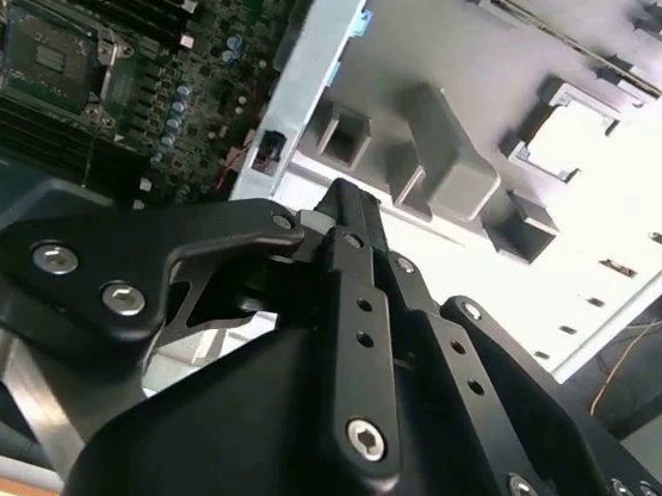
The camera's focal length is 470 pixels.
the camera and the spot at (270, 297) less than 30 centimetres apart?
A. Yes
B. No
A. Yes

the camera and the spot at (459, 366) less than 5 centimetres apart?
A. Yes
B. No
B. No

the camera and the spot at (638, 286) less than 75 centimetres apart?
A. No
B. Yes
B. Yes

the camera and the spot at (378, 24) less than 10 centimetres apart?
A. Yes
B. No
B. No

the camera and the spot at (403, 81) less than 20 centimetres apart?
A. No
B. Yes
A. No

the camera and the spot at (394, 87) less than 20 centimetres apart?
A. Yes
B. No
B. No

